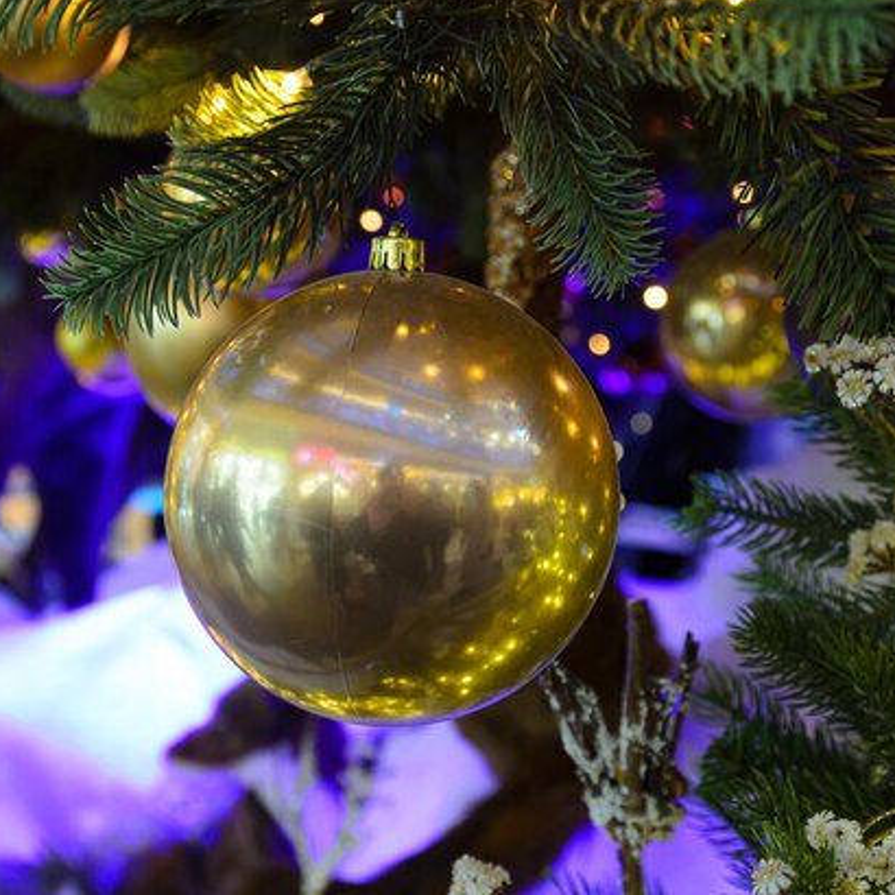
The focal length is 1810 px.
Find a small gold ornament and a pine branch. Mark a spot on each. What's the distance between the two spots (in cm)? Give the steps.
Small gold ornament: pixel (394, 494), depth ≈ 48.6 cm
Pine branch: pixel (254, 184), depth ≈ 51.6 cm
Offset across the image ≈ 9.6 cm
Depth offset = 51.6 − 48.6 = 3.0 cm
Total distance = √(offset across the image² + depth offset²) = √(9.6² + 3.0²) = 10.1 cm
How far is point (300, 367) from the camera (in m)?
0.50
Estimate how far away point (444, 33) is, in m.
0.50
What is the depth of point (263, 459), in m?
0.49
